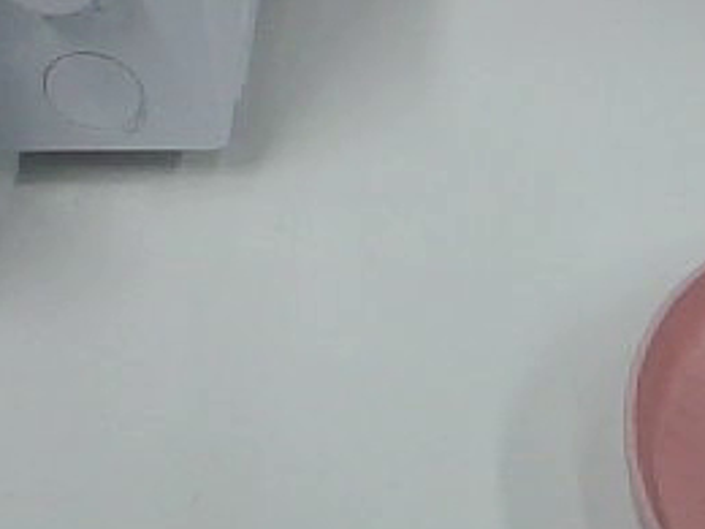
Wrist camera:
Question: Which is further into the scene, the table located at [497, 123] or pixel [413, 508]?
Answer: the table located at [497, 123]

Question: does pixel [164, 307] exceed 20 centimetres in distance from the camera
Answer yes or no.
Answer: yes

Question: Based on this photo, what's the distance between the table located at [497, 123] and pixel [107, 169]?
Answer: about 15.7 centimetres

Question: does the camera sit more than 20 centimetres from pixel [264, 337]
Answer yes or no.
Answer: yes

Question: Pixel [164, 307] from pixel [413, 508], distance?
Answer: about 12.7 centimetres

